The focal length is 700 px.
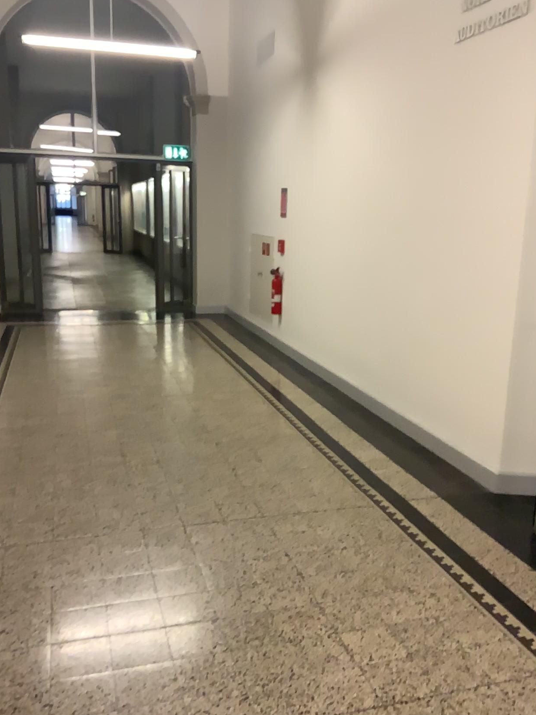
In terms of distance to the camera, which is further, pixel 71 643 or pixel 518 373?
pixel 518 373

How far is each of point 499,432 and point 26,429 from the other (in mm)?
3060

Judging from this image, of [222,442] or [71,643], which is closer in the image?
[71,643]

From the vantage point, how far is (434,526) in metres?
3.43

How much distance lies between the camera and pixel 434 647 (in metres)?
2.45

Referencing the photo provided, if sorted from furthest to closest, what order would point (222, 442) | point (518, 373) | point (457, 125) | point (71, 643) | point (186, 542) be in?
point (222, 442) > point (457, 125) > point (518, 373) > point (186, 542) > point (71, 643)

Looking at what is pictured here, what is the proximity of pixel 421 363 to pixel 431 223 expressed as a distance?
93 cm

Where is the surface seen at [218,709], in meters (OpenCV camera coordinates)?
(-0.15, 1.08, 2.13)

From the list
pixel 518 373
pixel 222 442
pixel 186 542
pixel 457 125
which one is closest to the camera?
pixel 186 542

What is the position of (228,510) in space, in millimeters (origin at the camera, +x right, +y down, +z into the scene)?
(-201, 781, 3557)

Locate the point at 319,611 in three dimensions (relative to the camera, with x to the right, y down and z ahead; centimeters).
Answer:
(20, 98, 267)

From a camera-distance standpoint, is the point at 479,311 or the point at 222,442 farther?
the point at 222,442

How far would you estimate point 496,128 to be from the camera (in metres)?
3.77

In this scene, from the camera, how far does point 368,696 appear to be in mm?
2196

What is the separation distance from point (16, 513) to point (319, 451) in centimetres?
185

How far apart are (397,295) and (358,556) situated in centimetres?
233

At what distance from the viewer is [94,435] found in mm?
4646

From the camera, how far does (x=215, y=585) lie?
9.33 ft

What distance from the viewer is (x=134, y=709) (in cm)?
213

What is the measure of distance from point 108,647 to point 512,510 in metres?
2.20

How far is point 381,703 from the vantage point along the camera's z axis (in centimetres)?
217

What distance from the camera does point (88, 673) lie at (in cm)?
229

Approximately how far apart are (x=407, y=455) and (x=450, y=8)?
2731mm
